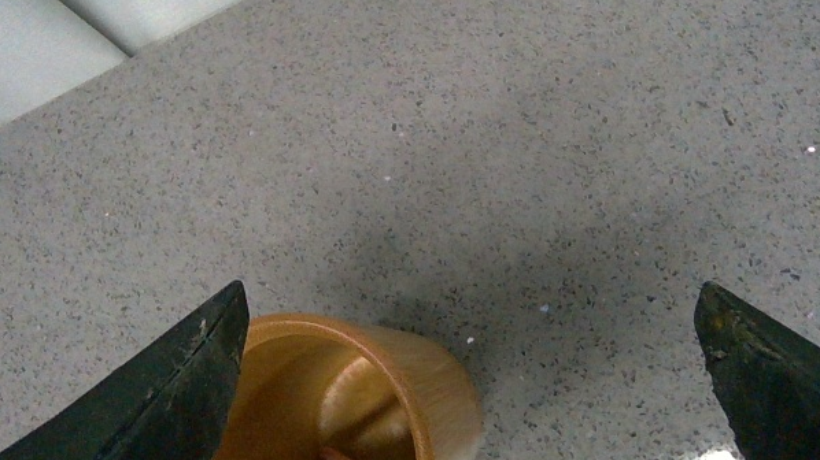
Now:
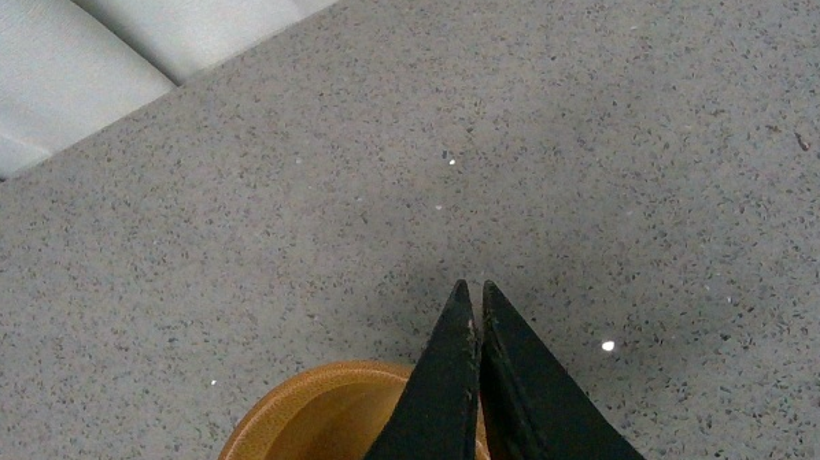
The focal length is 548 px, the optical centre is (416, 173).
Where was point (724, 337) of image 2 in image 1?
[650, 299]
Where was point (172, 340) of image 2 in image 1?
[124, 308]
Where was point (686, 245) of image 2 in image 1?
[619, 214]
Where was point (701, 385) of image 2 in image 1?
[627, 343]
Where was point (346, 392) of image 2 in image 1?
[282, 346]
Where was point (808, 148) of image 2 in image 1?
[733, 123]
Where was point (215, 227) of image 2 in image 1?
[168, 198]
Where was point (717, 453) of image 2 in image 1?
[639, 405]
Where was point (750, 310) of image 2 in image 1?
[675, 273]
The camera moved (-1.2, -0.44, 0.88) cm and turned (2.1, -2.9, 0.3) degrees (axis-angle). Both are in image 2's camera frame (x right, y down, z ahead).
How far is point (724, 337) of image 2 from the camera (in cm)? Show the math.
Match in image 1: (650, 299)
Lens distortion: small
With the camera's turn undone = (650, 299) rotated by (-2.1, 2.9, -0.3) degrees = (687, 322)
Parallax in x = 687 - 724 = -37 px
Pixels from centre = 687 - 416 = 271 px
Depth = (focal length · move right - pixels from centre · move ahead) / parallax = (548 · (-1.2) - 271 · 0.88) / (-37) = (-657.6 - 238.48) / (-37) = -896.08 / (-37) = 24.2 cm
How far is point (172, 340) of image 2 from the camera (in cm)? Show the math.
Match in image 1: (124, 308)
Lens distortion: small
With the camera's turn undone = (124, 308) rotated by (-2.1, 2.9, -0.3) degrees = (157, 327)
Parallax in x = 157 - 172 = -15 px
Pixels from centre = 157 - 416 = -259 px
Depth = (focal length · move right - pixels from centre · move ahead) / parallax = (548 · (-1.2) - (-259) · 0.88) / (-15) = (-657.6 - (-227.92)) / (-15) = -429.68 / (-15) = 28.6 cm
